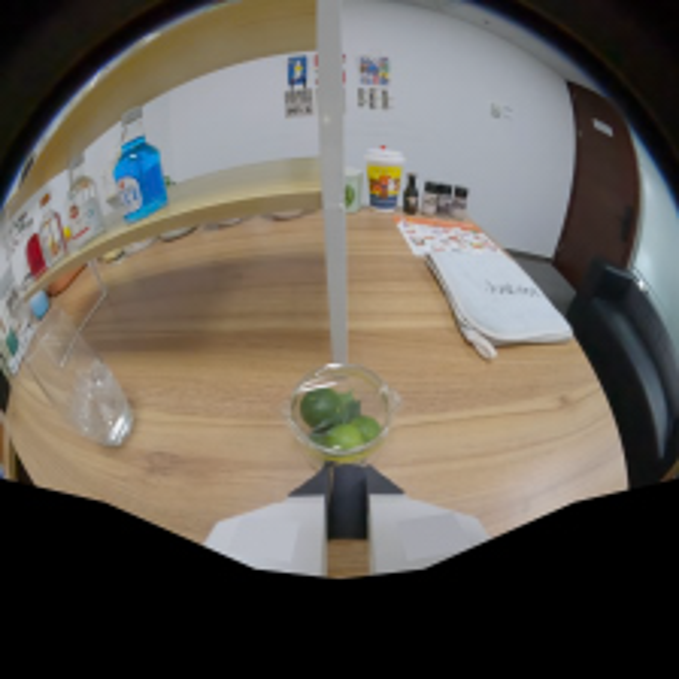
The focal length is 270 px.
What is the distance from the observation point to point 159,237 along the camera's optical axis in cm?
53.0

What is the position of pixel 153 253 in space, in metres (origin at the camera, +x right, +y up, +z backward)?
(-0.429, 0.203, -0.471)

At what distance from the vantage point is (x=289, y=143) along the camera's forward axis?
1.419m

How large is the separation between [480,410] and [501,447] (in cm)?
4.0

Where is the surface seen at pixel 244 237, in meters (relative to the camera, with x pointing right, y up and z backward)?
(-0.185, 0.200, -0.462)

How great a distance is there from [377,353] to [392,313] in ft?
0.206

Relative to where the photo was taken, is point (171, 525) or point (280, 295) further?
point (280, 295)

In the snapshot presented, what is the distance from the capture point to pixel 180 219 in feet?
0.404

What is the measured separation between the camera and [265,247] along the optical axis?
0.427 meters

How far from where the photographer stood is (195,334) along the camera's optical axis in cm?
27.6

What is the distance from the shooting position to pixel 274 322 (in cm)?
28.6

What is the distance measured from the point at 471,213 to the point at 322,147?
2.236m

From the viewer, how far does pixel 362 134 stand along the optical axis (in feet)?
4.558

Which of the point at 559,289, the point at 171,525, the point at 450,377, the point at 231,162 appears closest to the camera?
the point at 171,525

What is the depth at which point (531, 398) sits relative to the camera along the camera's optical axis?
207 millimetres

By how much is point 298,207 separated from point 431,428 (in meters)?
0.184

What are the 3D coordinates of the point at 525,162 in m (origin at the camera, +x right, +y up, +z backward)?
(1.570, 1.515, -1.364)

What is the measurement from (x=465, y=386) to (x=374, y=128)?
1876mm

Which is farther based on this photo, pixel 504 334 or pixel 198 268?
pixel 198 268

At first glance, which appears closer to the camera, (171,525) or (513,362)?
(171,525)

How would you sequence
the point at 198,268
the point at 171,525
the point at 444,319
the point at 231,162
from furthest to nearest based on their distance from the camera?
the point at 231,162
the point at 198,268
the point at 444,319
the point at 171,525

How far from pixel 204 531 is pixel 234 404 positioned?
0.380 feet

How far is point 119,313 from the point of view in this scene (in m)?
0.317
